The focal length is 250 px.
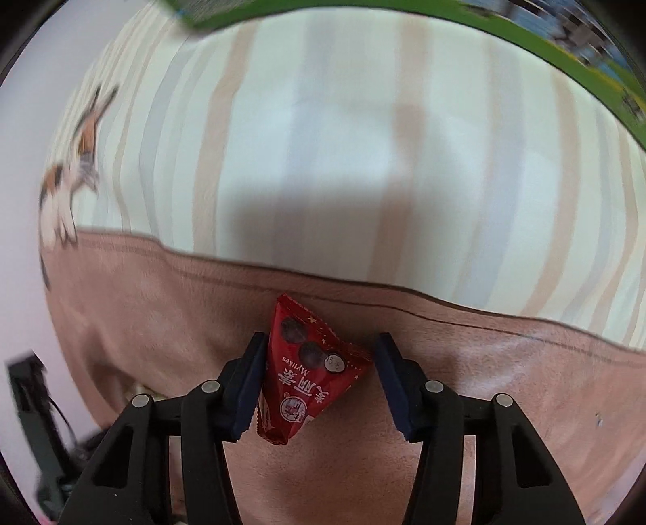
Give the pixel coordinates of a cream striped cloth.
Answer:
(363, 141)

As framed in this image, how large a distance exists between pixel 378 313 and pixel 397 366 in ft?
0.101

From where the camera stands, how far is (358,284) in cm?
10.9

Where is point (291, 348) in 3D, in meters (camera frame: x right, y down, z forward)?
(-0.013, 0.030, 0.099)

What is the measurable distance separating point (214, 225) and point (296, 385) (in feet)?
0.271

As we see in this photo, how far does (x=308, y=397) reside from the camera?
98 mm

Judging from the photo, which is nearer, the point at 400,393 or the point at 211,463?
the point at 211,463

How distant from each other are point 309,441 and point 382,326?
0.102m

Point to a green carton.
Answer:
(525,36)

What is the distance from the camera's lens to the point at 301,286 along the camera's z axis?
11.5cm

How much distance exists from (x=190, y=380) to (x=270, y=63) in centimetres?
20.7

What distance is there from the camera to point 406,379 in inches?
2.99

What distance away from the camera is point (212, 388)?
0.064m

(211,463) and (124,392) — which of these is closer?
(211,463)

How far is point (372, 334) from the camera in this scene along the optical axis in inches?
4.49

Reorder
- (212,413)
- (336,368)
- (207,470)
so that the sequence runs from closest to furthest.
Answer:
(207,470), (212,413), (336,368)

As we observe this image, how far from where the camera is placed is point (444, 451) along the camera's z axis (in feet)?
0.130

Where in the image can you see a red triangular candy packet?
(300,375)

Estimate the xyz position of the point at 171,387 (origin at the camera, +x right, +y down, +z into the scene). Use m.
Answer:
(-0.132, 0.098, 0.171)

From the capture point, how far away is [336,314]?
0.115 meters
